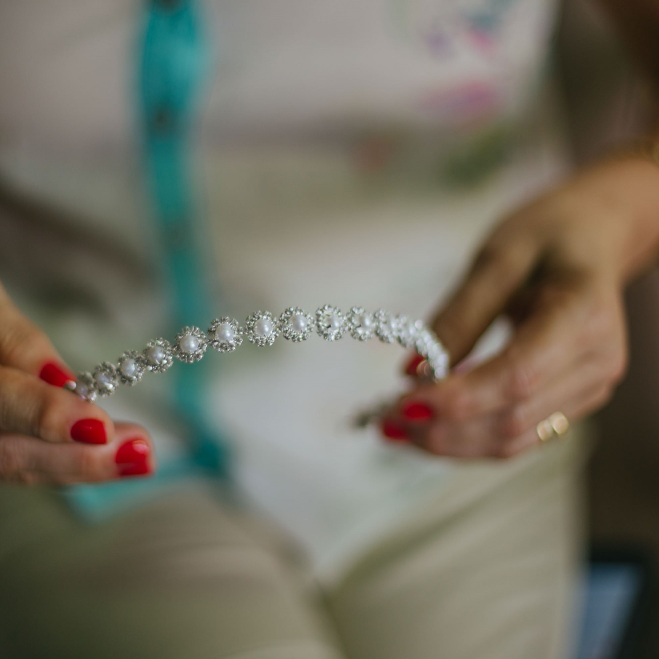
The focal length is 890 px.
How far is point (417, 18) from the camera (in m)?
0.394
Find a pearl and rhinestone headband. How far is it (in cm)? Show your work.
Position in the image: (264, 336)
Edge pixels: (69, 384), (429, 330)
Size in the image = √((429 − 69)² + (384 − 330)²) = 364 px
Actual size ≈ 12.8 cm
Distance from the camera = focal length × actual size ÷ size in the image = 890 × 12.8 ÷ 364 = 31.3 cm
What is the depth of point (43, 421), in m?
0.284
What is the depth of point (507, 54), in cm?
41.5
